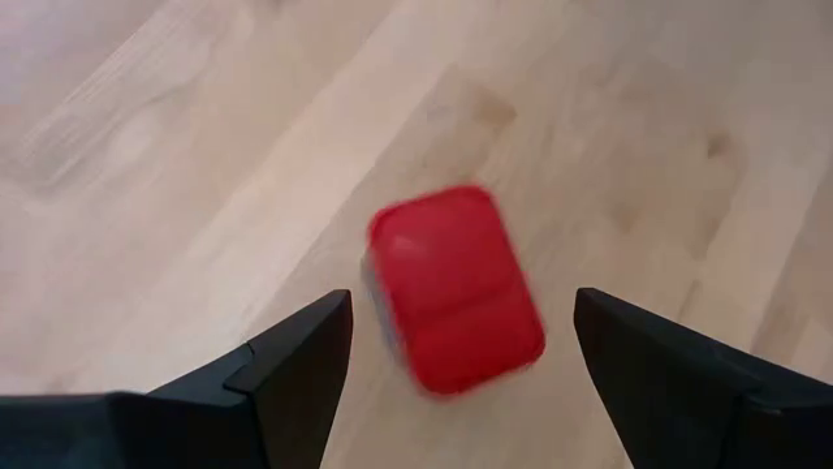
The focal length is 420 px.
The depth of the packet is 13.7 cm.
